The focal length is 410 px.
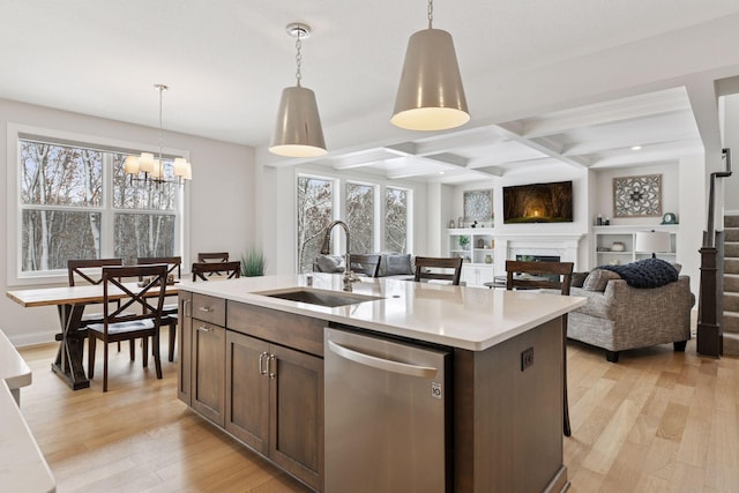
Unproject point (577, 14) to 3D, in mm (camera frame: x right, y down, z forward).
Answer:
(1298, -1445, 2584)

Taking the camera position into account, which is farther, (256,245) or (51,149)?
(256,245)

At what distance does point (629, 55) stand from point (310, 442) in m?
3.25

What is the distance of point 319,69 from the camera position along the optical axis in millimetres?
3422

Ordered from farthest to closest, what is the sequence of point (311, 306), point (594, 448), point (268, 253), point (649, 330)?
point (268, 253), point (649, 330), point (594, 448), point (311, 306)

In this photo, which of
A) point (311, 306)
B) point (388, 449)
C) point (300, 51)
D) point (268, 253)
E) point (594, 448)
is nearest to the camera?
point (388, 449)

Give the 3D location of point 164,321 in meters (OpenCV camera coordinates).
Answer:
(-1.77, 0.65, 3.58)

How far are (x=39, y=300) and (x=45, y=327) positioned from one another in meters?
1.90

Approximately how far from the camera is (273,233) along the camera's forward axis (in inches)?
245

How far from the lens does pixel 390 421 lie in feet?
4.67

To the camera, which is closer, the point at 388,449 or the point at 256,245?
the point at 388,449

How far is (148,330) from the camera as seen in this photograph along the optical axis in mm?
3316

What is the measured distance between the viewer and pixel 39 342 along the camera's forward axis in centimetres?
439

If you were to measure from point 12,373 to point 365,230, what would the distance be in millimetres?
7199

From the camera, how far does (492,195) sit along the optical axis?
9141 mm

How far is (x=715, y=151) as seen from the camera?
491 cm

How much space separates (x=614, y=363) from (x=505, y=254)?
4.76 meters

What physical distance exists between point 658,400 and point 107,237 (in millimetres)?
5546

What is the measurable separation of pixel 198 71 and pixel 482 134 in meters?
3.30

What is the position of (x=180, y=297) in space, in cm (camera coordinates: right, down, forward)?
(-123, 33, 269)

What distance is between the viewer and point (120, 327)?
3322mm

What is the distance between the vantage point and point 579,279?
4312 millimetres

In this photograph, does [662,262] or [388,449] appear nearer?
[388,449]
